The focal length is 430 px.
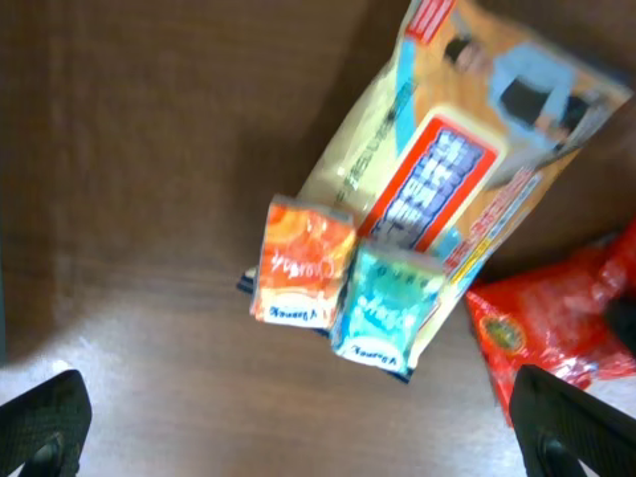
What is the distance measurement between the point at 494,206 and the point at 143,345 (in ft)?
0.892

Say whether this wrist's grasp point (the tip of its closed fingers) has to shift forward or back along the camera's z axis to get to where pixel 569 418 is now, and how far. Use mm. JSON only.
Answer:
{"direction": "back", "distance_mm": 18}

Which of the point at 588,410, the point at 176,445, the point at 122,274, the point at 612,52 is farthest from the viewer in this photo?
the point at 176,445

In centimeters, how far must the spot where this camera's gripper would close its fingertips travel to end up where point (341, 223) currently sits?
16.0

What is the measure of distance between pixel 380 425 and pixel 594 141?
0.813 feet

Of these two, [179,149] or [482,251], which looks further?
[179,149]

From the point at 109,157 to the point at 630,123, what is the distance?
339mm

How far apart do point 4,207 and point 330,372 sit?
273 mm

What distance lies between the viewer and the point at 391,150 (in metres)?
0.250

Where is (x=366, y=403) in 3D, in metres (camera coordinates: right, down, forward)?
(0.037, 0.126, 0.330)

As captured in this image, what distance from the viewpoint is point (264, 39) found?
27.0cm

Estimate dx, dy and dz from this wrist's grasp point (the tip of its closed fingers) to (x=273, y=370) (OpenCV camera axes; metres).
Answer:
(-0.030, 0.067, 0.234)

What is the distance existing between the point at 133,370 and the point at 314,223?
0.677 feet

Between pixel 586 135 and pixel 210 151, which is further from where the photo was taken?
pixel 210 151

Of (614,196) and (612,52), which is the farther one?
(614,196)

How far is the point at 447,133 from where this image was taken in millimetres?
242

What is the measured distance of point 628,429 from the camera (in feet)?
0.220

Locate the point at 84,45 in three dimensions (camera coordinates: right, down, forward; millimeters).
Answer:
(-155, -128, 278)

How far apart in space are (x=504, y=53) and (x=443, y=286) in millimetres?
130

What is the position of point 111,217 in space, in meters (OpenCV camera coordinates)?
(-0.150, -0.015, 0.307)

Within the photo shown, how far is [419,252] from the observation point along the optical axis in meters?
0.265

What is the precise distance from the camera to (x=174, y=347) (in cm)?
33.1

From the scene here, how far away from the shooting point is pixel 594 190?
27.9 cm

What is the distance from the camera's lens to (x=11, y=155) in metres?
0.300

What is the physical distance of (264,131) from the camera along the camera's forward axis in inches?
11.19

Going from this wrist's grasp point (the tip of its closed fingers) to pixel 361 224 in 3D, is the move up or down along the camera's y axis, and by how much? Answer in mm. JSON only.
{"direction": "up", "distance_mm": 43}

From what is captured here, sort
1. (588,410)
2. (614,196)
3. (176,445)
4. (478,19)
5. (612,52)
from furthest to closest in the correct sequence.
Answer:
(176,445) > (614,196) > (612,52) > (478,19) > (588,410)
